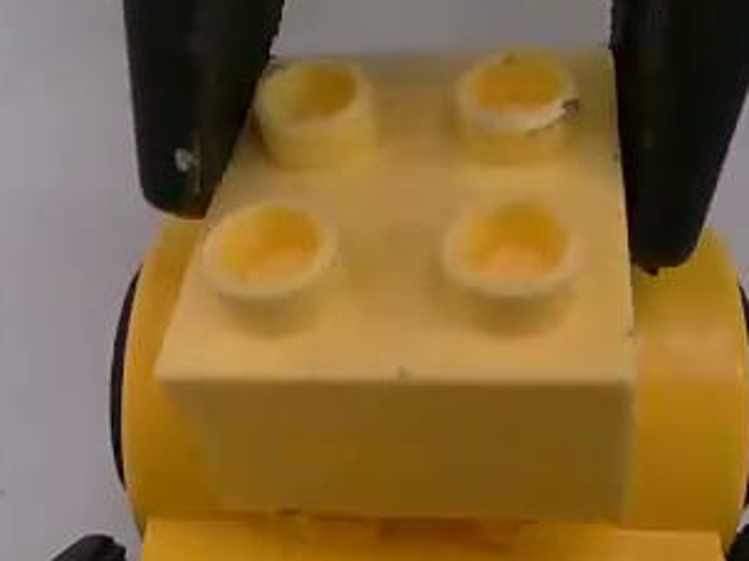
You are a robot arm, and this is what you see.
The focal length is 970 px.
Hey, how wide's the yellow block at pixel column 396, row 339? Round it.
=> ~3 centimeters
